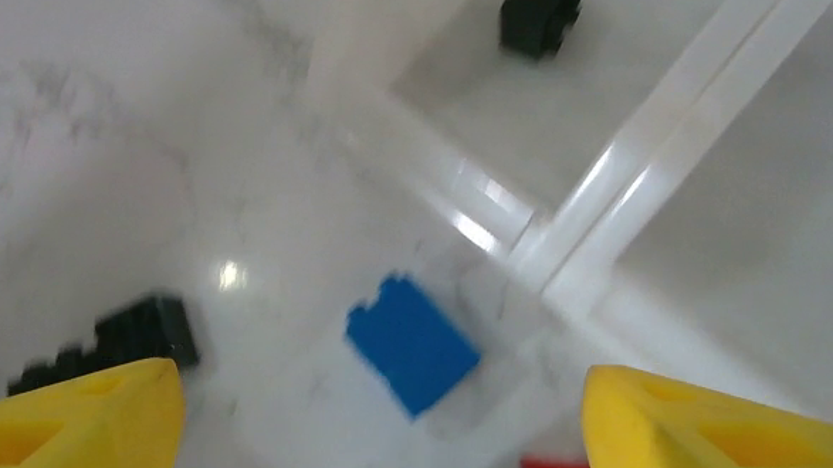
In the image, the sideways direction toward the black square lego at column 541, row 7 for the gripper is right.
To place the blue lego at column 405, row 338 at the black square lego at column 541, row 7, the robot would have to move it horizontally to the right in the image.
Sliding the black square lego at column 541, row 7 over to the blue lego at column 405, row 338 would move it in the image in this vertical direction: down.
